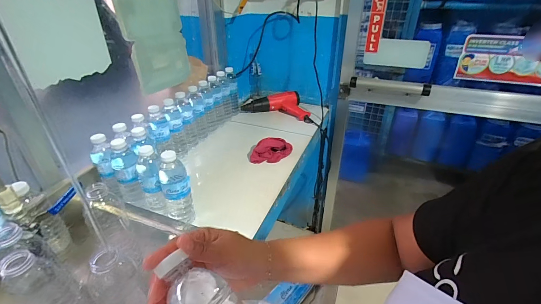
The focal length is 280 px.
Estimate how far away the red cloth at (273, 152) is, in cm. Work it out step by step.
Edges: (250, 151), (292, 150)
Real size ≈ 14.5 cm
Apparent size = √((292 - 250)² + (151 - 150)²) = 42 px
Depth = focal length · real size / apparent size = 280 · 14.5 / 42 = 96.7 cm
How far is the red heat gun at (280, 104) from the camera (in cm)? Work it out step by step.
Edges: (240, 107), (311, 119)
Real size ≈ 31.8 cm
Apparent size = √((311 - 240)² + (119 - 107)²) = 72 px
Depth = focal length · real size / apparent size = 280 · 31.8 / 72 = 123.7 cm
